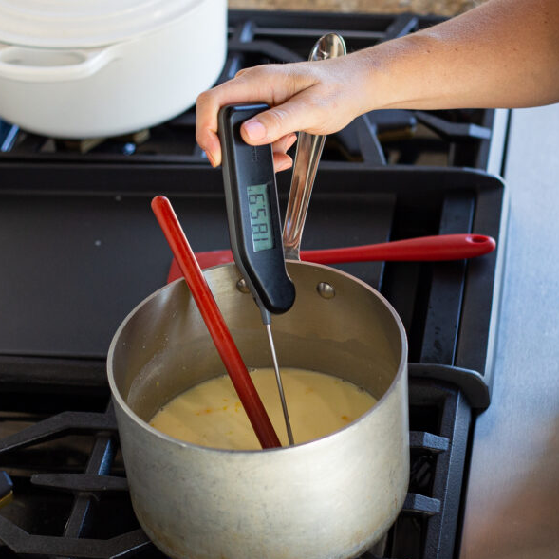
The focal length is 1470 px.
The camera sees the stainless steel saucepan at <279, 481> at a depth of 809 millimeters.
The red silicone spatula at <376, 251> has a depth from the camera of 1107 millimeters.
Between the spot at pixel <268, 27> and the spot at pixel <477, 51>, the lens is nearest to the spot at pixel <477, 51>.
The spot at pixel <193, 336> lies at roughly 957 millimeters from the camera.
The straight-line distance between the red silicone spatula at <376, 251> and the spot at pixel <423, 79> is 155 millimeters.
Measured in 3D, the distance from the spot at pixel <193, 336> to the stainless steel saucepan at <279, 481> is 178 millimeters.
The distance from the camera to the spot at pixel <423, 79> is 1006 millimeters.
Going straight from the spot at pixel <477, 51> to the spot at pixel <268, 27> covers 454 millimeters.
